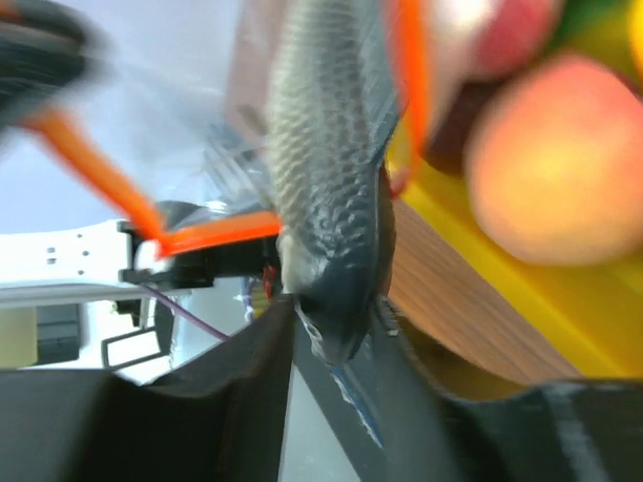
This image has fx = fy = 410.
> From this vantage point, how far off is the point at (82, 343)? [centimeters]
About 255.5cm
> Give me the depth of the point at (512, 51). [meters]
About 0.143m
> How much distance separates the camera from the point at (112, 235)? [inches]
About 15.4in
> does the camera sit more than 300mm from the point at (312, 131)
No
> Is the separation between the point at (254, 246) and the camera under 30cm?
No
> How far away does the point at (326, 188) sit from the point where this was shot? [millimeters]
About 131mm
